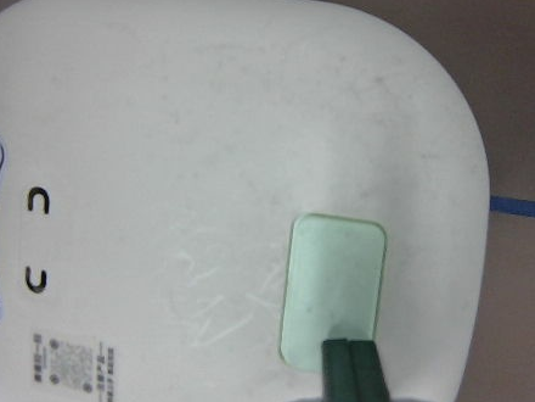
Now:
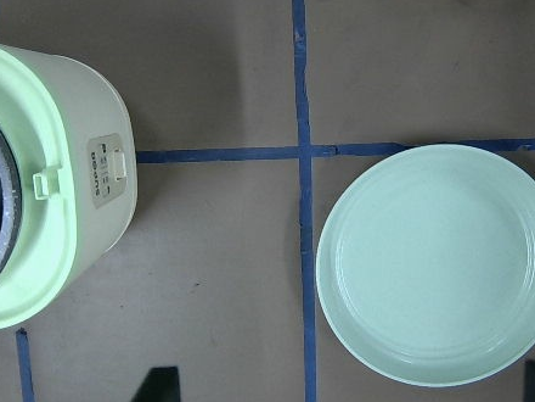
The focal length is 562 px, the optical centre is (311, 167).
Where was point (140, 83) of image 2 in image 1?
hidden
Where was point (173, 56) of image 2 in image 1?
[470, 71]
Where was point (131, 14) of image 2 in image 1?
[430, 8]
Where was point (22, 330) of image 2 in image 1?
hidden
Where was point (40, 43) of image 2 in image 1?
hidden
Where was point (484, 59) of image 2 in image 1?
out of view
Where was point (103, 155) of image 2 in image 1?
hidden
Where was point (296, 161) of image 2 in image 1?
out of view
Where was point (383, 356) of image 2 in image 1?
out of view
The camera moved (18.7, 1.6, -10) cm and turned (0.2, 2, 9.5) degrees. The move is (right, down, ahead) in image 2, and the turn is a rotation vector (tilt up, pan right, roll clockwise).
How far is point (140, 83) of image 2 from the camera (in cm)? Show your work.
In image 1: hidden, so can't triangulate
Depth by eye: about 45.6 cm
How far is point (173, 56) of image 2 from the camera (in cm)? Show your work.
In image 1: (470, 71)
Lens distortion: small
With the camera's turn undone = (470, 71) rotated by (-0.2, -2, -9.5) degrees = (431, 51)
Shift in x = 431 - 173 = 258 px
Pixels from centre = 431 - 311 = 120 px
Depth = (focal length * move right - pixels from centre * move ahead) / shift = (562 * 18.7 - 120 * (-10)) / 258 = (10509.4 - (-1200)) / 258 = 11709.4 / 258 = 45.4 cm
